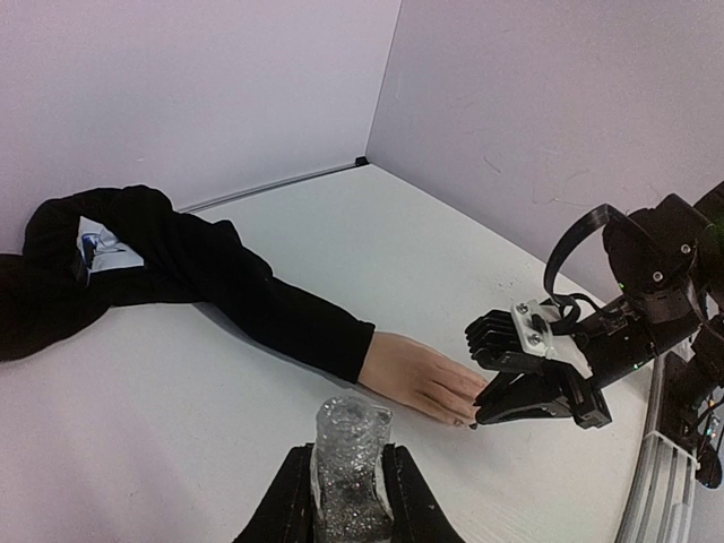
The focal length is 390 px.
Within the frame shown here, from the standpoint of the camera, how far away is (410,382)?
1.177 ft

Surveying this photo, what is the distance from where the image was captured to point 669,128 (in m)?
0.463

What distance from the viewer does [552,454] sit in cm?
34.0

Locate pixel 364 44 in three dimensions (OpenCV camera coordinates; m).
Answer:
(0.026, -0.451, 0.706)

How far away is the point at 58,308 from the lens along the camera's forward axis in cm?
33.8

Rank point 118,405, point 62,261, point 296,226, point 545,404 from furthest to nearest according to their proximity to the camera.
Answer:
point 296,226
point 62,261
point 118,405
point 545,404

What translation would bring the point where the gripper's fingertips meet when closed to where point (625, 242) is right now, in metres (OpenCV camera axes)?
(0.162, -0.065, 0.096)

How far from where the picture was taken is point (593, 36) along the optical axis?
490 millimetres

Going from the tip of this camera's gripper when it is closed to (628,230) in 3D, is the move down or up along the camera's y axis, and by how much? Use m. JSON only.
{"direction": "up", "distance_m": 0.072}

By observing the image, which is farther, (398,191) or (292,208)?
(398,191)

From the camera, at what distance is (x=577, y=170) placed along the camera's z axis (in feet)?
1.976

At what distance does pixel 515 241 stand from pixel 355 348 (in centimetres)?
50.4

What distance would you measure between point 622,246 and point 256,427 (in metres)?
0.320

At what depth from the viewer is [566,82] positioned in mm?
557

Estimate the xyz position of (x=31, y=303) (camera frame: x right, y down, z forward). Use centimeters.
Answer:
(-35.5, 4.4, 32.2)

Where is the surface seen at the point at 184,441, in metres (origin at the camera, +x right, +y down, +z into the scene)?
(-0.146, 0.155, 0.290)

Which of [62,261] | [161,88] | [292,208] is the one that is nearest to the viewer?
[62,261]

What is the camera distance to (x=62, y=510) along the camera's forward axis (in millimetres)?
204

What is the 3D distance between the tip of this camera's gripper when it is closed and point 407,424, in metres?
0.283

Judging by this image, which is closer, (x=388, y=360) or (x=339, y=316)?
(x=388, y=360)

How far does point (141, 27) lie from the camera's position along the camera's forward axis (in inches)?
15.40

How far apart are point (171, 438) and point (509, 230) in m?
0.692

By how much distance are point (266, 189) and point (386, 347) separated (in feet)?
1.428

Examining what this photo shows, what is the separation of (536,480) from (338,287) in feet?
1.082

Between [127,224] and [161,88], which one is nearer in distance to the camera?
[127,224]

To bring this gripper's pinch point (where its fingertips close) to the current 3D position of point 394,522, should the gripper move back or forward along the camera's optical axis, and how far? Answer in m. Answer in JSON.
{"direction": "back", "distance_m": 0.026}

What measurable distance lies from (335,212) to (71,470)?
536mm
